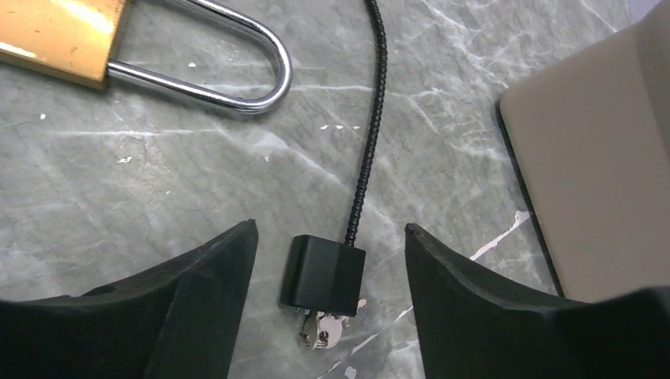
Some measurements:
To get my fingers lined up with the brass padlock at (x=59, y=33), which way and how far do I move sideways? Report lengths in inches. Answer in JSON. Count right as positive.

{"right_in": -3.6}

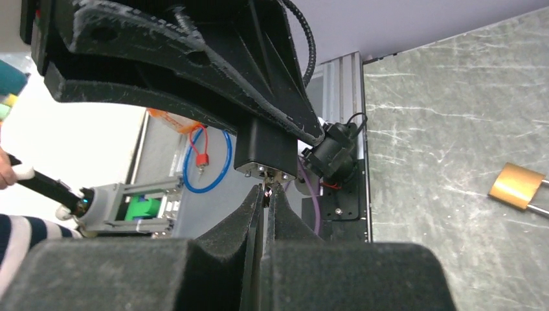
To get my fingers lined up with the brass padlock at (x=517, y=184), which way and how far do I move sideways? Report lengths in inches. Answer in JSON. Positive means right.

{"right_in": 13.2}

